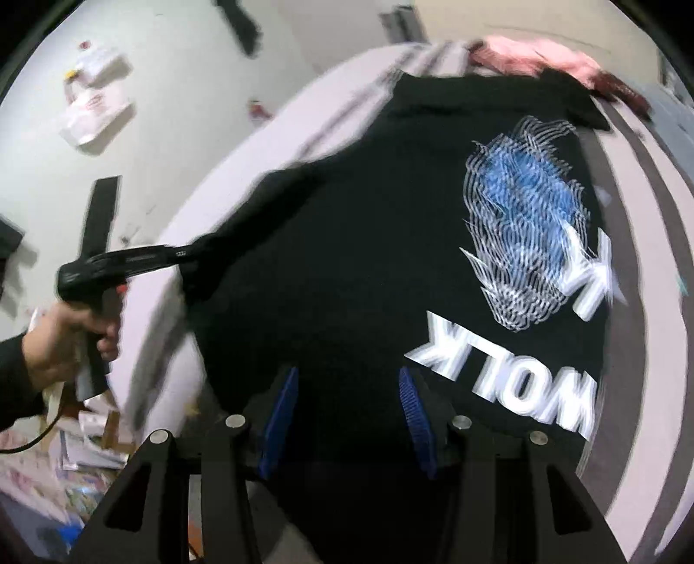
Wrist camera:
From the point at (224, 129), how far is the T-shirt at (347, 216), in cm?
196.2

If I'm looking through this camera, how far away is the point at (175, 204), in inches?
55.7

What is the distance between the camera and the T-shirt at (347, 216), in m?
0.212

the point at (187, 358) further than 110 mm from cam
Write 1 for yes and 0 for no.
1

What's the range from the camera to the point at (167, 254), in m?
0.221

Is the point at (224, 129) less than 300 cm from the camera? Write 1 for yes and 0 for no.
1

